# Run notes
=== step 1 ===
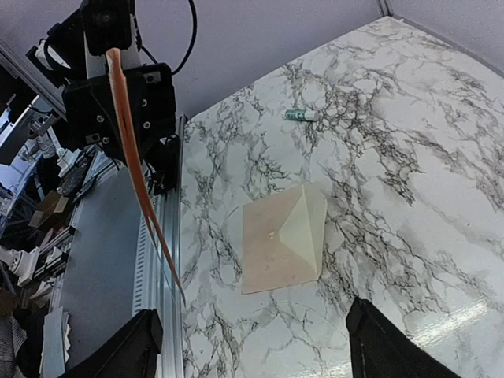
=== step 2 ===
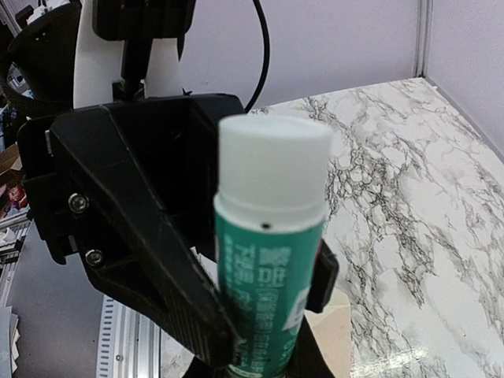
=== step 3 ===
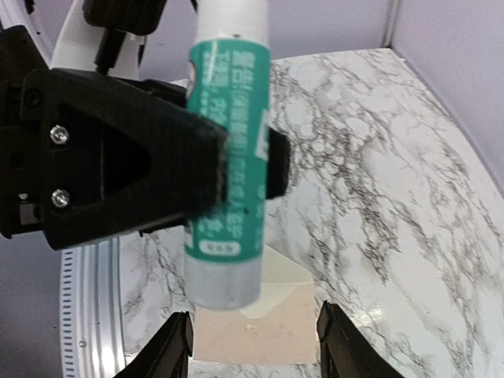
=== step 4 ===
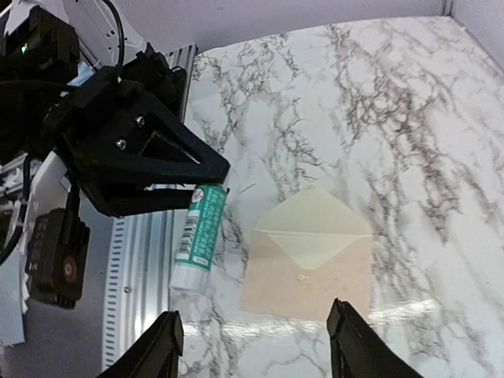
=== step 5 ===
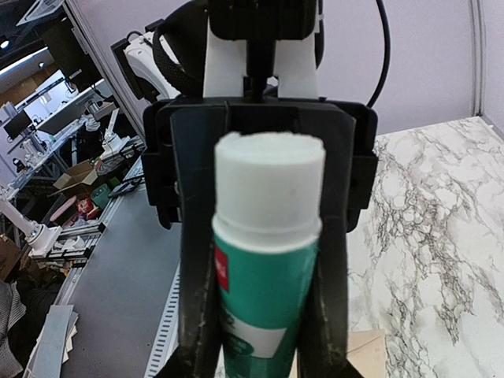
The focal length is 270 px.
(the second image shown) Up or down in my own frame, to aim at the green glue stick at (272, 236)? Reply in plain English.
Head up to aim at the green glue stick at (272, 236).
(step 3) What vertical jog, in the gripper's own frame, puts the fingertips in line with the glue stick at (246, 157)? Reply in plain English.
It's 6.9 cm up.
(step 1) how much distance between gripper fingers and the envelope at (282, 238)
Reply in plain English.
About 30.5 cm from the envelope at (282, 238).
